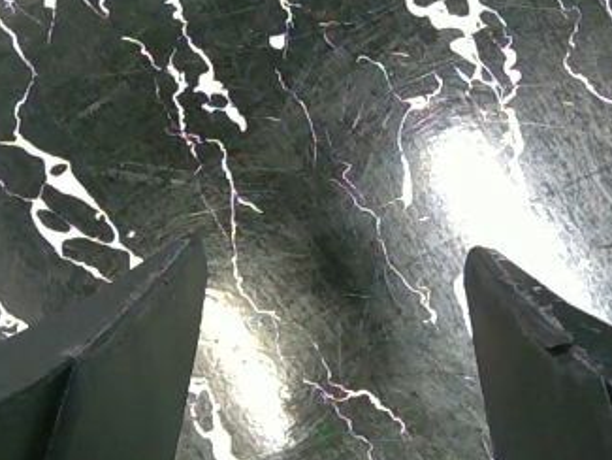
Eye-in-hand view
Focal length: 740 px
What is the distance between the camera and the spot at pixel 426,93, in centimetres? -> 27.2 centimetres
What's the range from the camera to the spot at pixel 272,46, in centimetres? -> 27.6 centimetres
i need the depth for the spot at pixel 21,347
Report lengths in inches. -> 3.7 inches
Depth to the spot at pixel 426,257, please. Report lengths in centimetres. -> 27.5 centimetres
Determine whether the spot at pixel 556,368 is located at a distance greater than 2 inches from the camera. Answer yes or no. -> yes
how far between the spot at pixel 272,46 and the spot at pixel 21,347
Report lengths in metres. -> 0.202 metres
